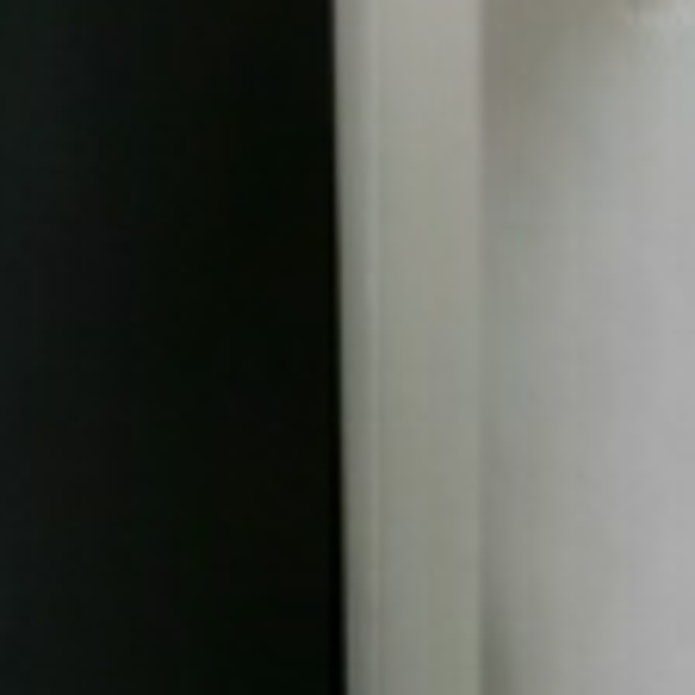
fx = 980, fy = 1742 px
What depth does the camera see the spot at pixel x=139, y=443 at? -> 9.6 cm
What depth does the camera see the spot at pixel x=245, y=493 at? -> 9.6 cm
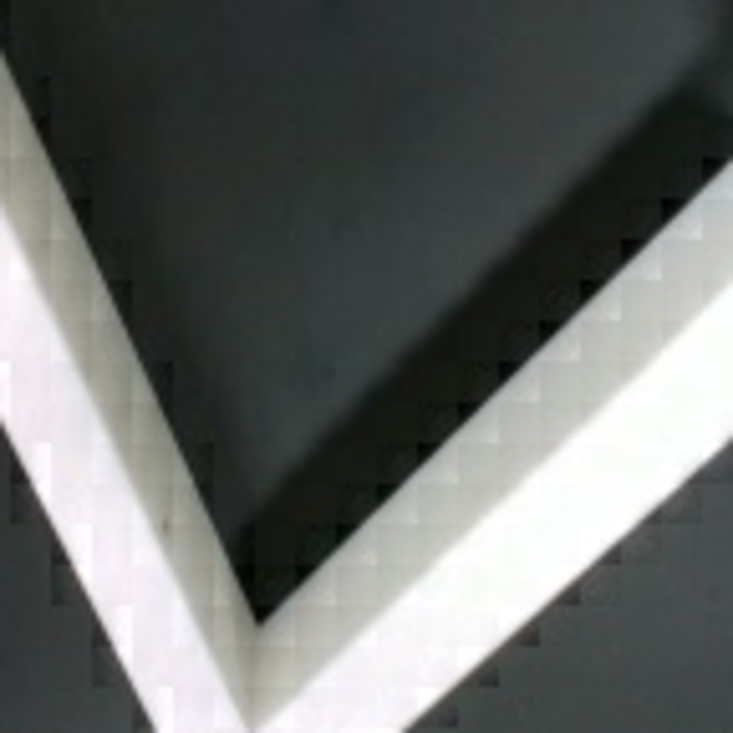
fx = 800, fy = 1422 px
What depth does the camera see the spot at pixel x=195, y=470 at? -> 21.8 cm
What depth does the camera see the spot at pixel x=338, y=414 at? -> 21.8 cm
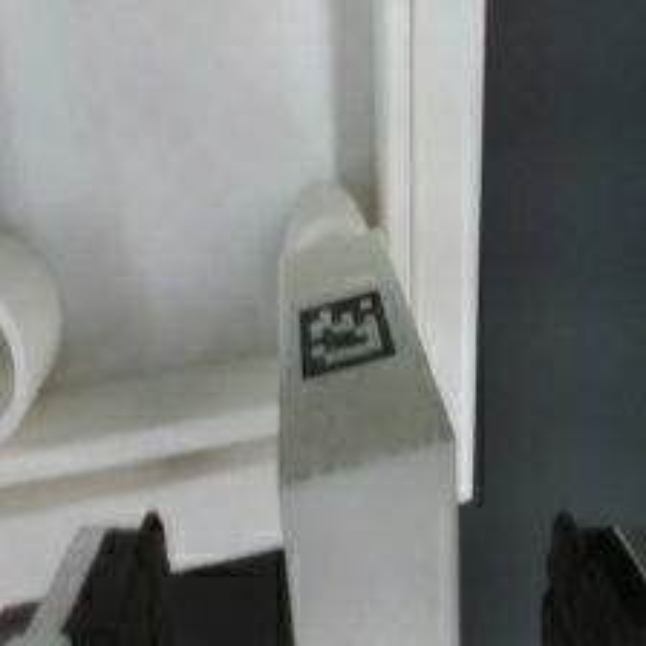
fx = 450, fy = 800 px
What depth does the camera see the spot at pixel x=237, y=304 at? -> 17.1 cm
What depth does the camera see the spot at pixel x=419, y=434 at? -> 7.8 cm
